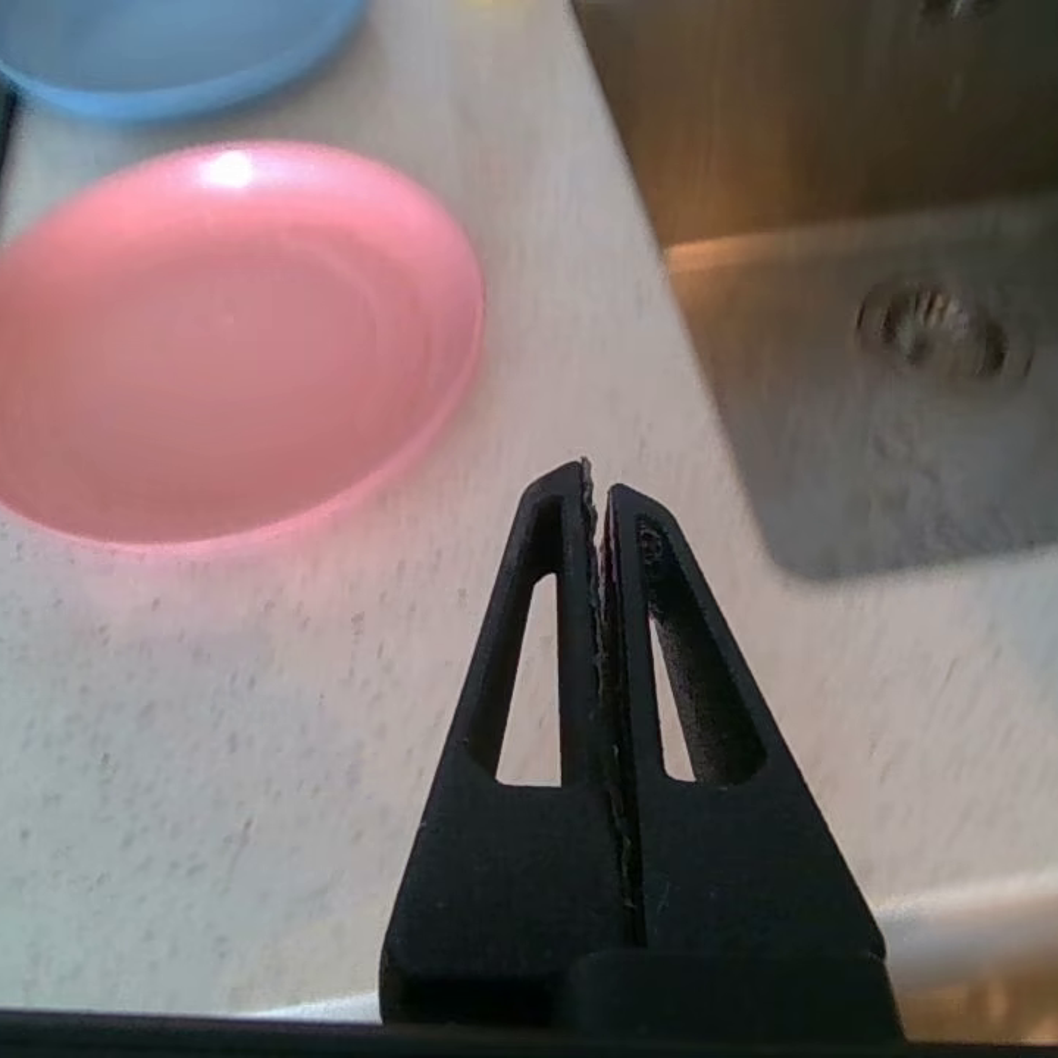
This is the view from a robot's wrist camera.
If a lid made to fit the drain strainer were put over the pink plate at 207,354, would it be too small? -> yes
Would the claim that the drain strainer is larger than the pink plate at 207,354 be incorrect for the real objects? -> yes
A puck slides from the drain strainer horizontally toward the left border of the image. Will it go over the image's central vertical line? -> yes
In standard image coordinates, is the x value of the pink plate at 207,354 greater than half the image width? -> no
